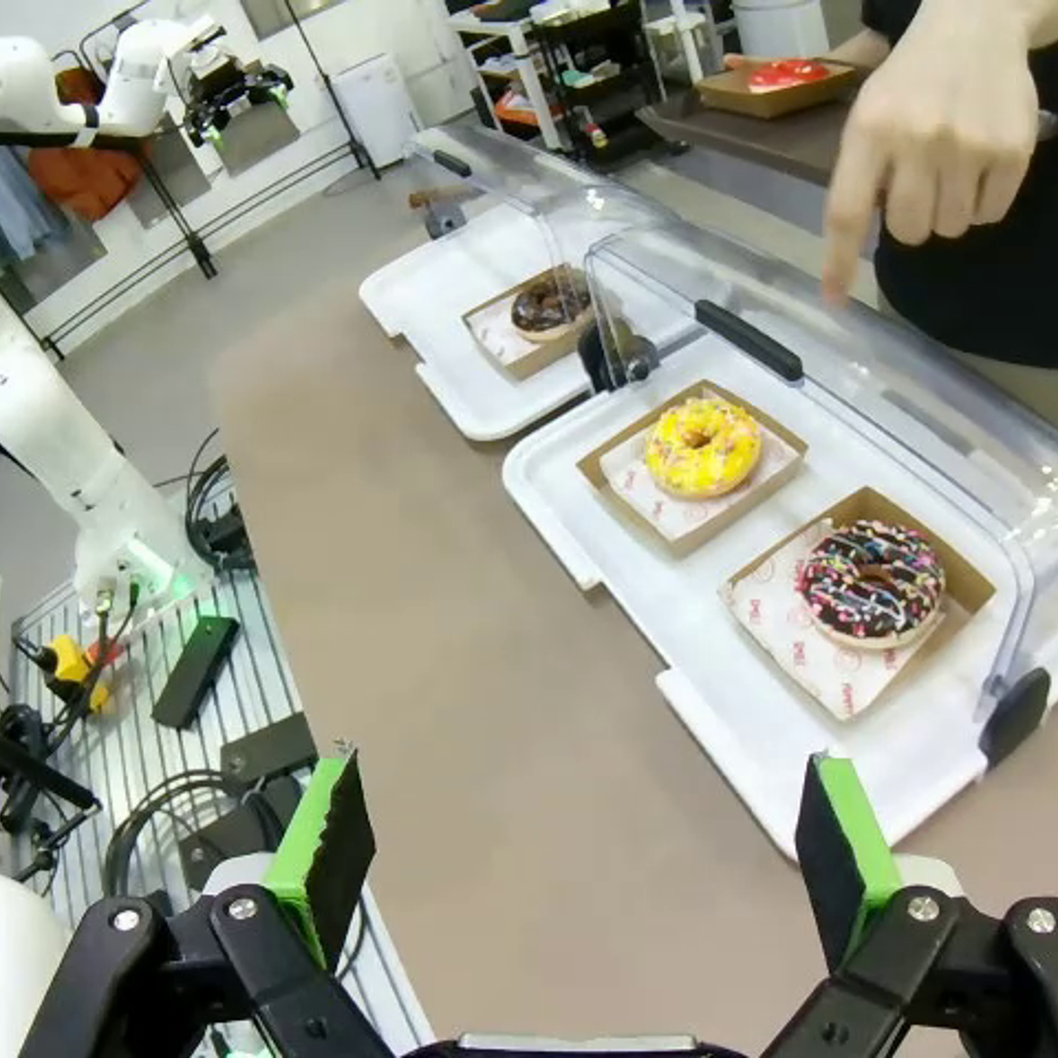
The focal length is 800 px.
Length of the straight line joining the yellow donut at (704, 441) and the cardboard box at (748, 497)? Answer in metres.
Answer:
0.070 m
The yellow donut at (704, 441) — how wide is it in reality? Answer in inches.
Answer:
3.6 in
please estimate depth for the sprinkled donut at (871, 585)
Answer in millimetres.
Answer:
485 mm
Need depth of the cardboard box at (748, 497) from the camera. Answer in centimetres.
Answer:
59.2 cm
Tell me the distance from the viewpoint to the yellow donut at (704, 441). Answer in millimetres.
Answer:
637 mm
